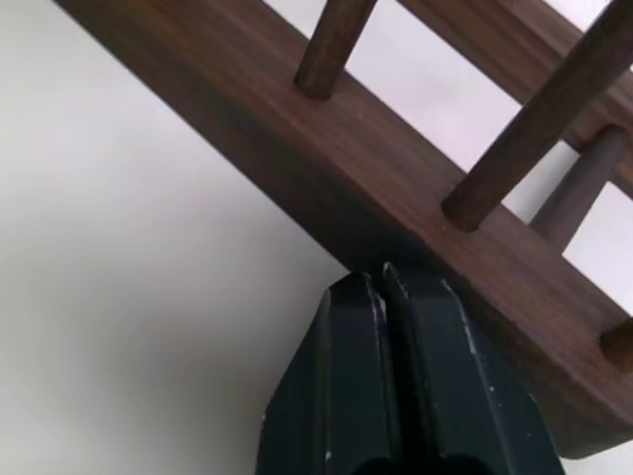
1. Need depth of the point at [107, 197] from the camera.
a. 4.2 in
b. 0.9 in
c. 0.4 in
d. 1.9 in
a.
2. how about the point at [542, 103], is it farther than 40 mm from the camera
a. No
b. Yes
b.
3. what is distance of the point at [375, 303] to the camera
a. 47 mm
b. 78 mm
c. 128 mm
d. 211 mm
b.
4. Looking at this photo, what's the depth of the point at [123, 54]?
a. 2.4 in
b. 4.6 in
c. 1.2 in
b.
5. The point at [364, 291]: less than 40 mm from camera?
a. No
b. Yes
a.
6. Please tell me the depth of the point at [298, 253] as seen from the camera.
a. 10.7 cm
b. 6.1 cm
a.
